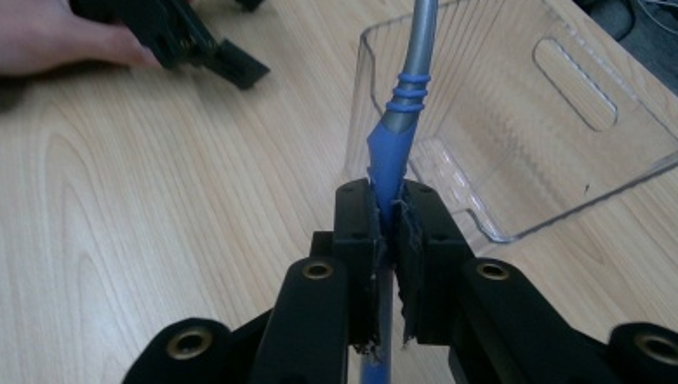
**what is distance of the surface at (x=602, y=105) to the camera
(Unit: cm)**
Its depth is about 16.4 cm.

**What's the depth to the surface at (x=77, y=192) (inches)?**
It's about 9.0 in away.

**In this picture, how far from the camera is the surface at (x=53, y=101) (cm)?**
25.6 cm, roughly.

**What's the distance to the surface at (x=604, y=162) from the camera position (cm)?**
It's about 16.9 cm away.

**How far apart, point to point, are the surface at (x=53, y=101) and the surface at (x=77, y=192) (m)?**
~0.076 m

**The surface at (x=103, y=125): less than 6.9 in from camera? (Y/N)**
N

